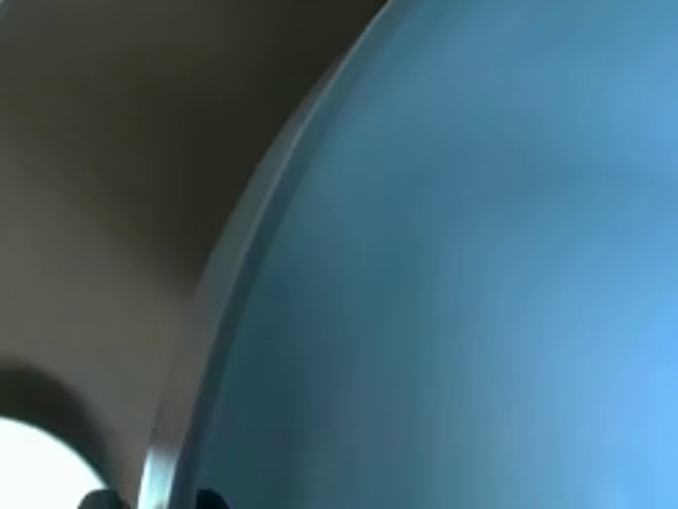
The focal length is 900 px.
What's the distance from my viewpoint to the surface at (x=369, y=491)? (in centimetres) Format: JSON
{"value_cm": 13.6}

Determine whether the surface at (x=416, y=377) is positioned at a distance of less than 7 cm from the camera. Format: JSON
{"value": false}

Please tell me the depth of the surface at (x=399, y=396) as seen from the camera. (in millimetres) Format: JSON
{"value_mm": 139}

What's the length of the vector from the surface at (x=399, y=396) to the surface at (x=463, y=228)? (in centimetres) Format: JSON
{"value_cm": 2.7}

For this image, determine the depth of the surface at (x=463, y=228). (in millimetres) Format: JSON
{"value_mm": 143}

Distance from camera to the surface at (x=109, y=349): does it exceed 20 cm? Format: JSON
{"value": true}

